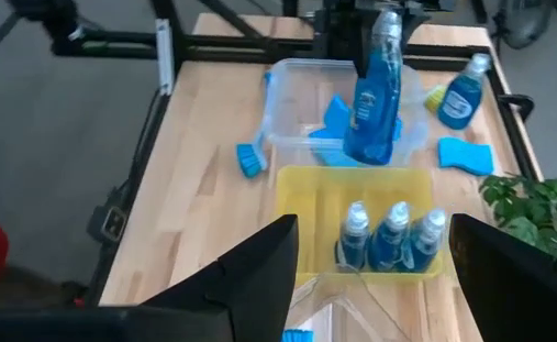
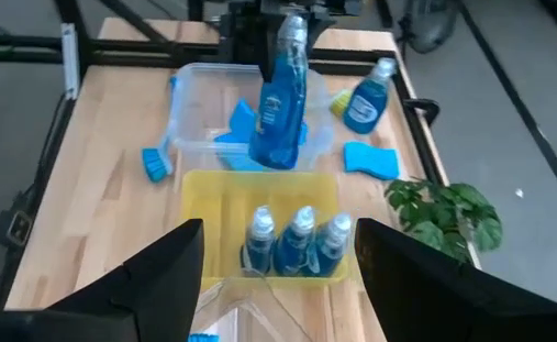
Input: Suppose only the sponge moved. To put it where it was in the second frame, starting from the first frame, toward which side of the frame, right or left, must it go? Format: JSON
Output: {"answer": "left"}
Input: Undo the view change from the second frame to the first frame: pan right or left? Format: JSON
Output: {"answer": "right"}
